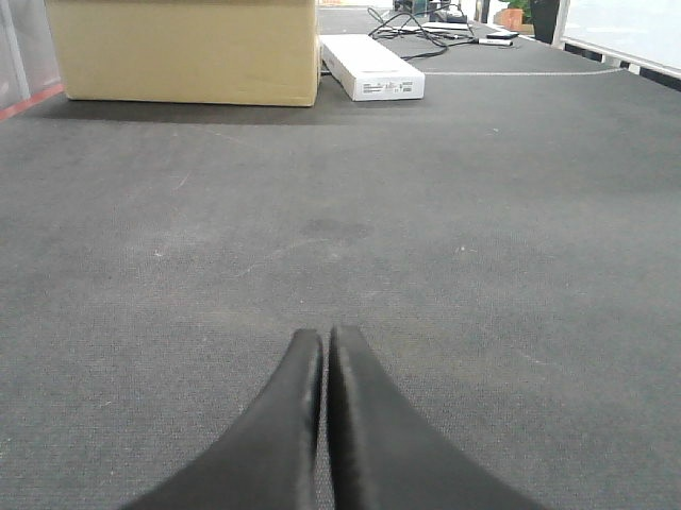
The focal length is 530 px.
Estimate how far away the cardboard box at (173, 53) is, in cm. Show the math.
Real span ≈ 44.7 cm
Endpoints: (56, 53), (318, 53)
Apparent span = 318 - 56 = 262 px
Distance = focal length · real span / apparent span = 530 · 44.7 / 262 = 90.4 cm
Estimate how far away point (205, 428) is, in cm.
30.4
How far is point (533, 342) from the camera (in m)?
0.373
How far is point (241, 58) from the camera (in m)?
0.929
